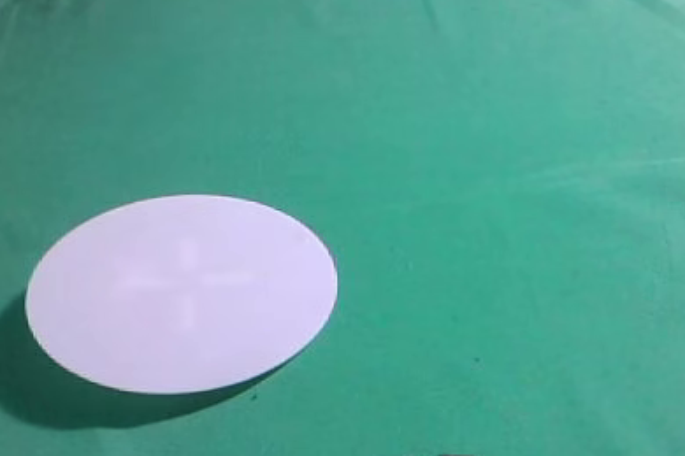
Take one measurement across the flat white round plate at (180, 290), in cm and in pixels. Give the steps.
Actual size ~ 11.8 cm
Edges: (27, 294), (336, 294)
Size in pixels = 336 - 27 = 309 px
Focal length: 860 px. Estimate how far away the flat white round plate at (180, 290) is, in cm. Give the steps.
Distance from the camera = focal length * actual size / size in pixels = 860 * 11.8 / 309 = 32.8 cm
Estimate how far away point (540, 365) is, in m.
0.307
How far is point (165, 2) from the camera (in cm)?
59.4
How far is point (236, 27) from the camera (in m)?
0.555
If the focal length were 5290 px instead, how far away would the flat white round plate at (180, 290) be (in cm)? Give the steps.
Distance from the camera = focal length * actual size / size in pixels = 5290 * 11.8 / 309 = 202.0 cm
